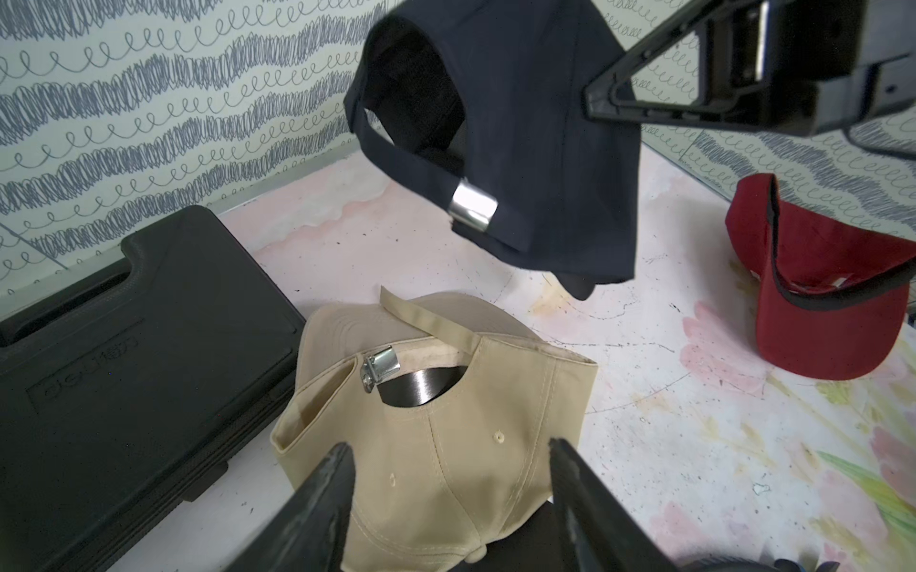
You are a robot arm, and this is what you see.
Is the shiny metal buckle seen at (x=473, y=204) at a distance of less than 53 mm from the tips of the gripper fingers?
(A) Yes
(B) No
(B) No
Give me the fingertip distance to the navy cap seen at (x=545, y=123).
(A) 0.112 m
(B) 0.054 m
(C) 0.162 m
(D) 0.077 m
(C) 0.162 m
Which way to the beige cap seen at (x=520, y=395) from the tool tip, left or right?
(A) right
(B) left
(A) right
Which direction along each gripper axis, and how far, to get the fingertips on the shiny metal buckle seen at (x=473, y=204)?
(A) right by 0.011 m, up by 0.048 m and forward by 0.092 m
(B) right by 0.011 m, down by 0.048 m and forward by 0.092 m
(A) right by 0.011 m, up by 0.048 m and forward by 0.092 m
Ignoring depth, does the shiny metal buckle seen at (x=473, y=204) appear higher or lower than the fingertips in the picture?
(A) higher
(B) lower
(A) higher
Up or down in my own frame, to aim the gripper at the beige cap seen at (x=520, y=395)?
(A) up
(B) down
(B) down
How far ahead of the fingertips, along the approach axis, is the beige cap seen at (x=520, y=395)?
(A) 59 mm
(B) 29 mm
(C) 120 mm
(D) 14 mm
(C) 120 mm
